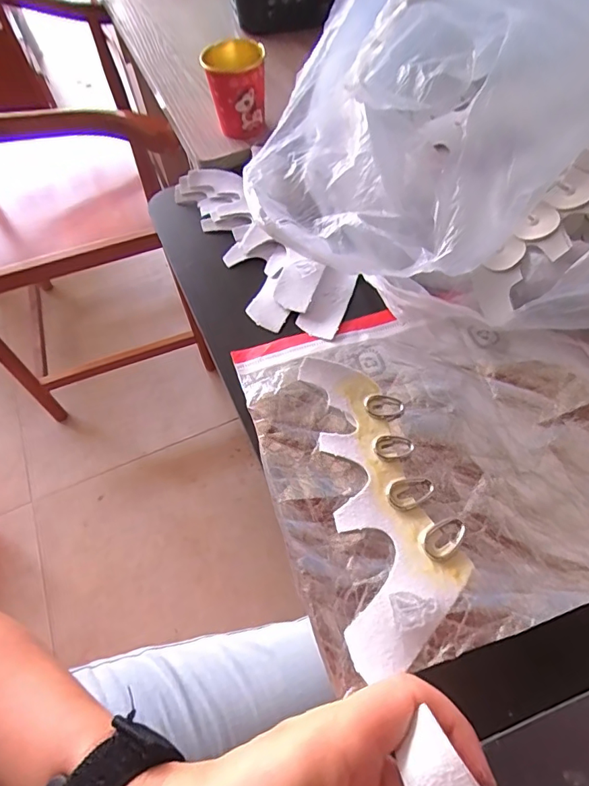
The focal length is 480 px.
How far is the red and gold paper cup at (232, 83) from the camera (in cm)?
50.8
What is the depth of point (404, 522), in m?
0.316
